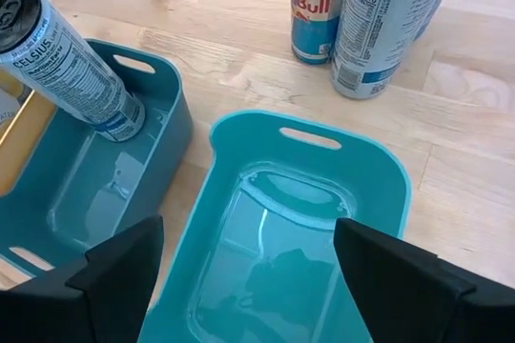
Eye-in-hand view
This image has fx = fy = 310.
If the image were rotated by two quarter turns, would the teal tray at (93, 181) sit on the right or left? Right
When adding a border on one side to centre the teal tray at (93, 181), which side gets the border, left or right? Left
